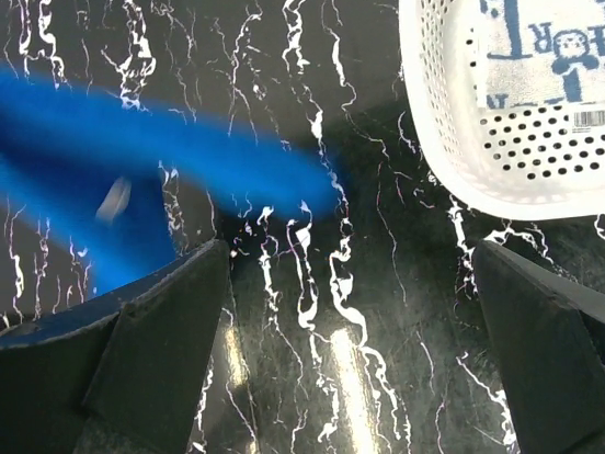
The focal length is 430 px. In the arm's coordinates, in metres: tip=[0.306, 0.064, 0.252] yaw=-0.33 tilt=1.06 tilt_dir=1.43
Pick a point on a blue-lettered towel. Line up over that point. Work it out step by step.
Blue-lettered towel: at (590, 10)
Going straight down, the gripper lands at: (444, 259)
Offset right in the image ≈ 0.122 m
Offset up in the image ≈ 0.179 m
Image right, in the arm's axes = (cos(yaw), sin(yaw)) = (cos(-0.33), sin(-0.33)) = (0.946, -0.324)
Image up, in the arm's axes = (-sin(yaw), cos(yaw)) = (0.324, 0.946)
Move = offset right × image right + offset up × image up = 0.122 × (0.946, -0.324) + 0.179 × (0.324, 0.946) = (0.173, 0.130) m
Goal = tip + move = (0.306, 0.064) + (0.173, 0.130) = (0.479, 0.194) m
Distance to move = √(0.173² + 0.130²) = 0.216 m
Already lined up (within 0.02 m)? 0.216 ≥ 0.02, so no
